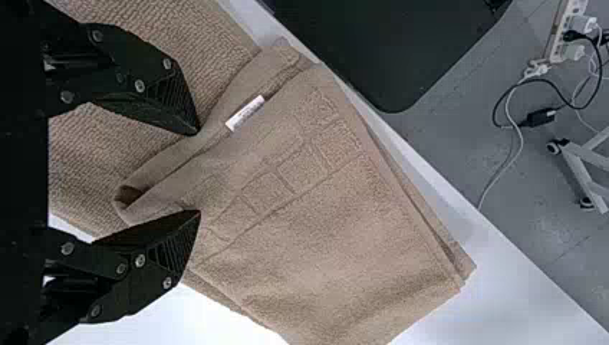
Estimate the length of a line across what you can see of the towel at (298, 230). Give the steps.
Actual size ≈ 17.0 cm
Edge pixels: (217, 291), (391, 161)
Apparent size = √((391 − 217)² + (291 − 161)²) = 217 px
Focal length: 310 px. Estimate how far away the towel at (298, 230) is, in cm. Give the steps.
Depth = focal length × actual size ÷ apparent size = 310 × 17.0 ÷ 217 = 24.3 cm
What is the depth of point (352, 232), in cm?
24.9
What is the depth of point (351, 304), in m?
0.29
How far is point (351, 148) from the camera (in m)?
0.21
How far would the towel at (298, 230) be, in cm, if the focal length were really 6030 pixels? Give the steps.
Depth = focal length × actual size ÷ apparent size = 6030 × 17.0 ÷ 217 = 472.4 cm
